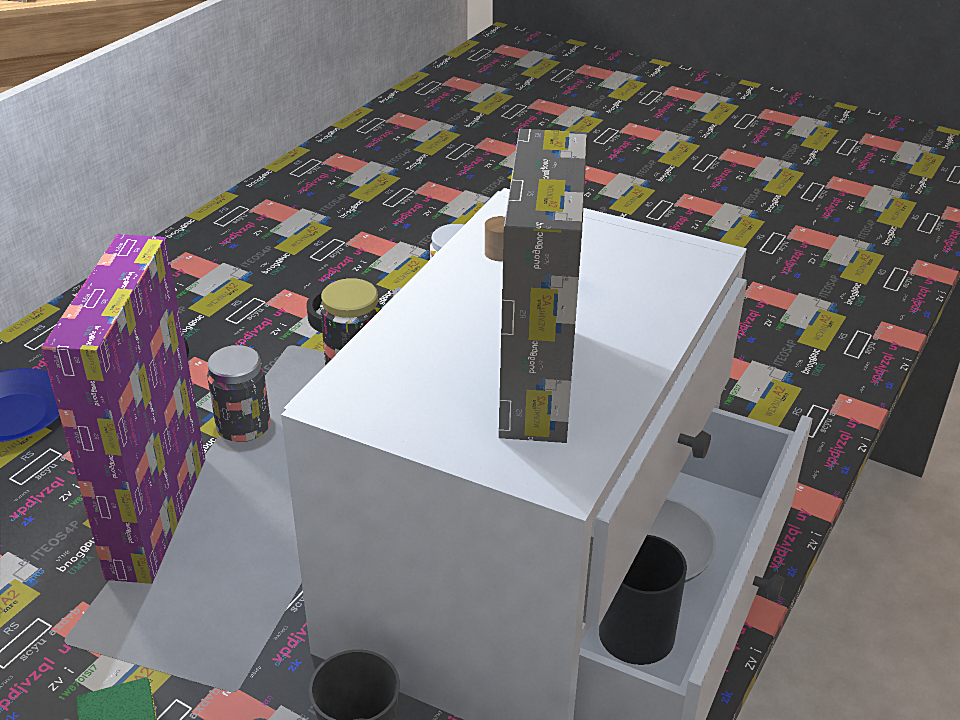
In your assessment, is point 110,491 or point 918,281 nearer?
point 110,491

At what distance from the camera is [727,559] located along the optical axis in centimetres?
130.1

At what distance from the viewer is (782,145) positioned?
7.051ft

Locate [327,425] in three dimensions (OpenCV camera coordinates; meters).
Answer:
(-0.132, 0.057, 1.009)

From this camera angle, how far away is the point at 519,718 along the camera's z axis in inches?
43.74

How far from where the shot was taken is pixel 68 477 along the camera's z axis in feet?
4.680

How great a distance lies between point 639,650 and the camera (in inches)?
46.10

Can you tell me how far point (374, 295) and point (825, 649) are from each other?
4.211ft

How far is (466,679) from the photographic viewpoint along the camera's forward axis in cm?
111.5

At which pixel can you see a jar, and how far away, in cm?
(238,393), 142.6 cm

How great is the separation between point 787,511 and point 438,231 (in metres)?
0.659

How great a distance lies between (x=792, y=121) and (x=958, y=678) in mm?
1109

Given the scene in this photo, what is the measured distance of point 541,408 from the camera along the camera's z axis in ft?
3.190

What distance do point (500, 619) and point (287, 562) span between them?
1.200 ft

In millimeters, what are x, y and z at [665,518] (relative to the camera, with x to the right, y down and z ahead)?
(211, 181, 1327)

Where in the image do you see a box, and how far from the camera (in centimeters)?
(541, 284), 89.8 centimeters

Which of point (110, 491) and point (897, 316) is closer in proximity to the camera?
point (110, 491)

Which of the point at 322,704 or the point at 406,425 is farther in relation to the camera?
the point at 322,704

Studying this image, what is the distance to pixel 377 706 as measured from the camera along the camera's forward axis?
1.135 metres
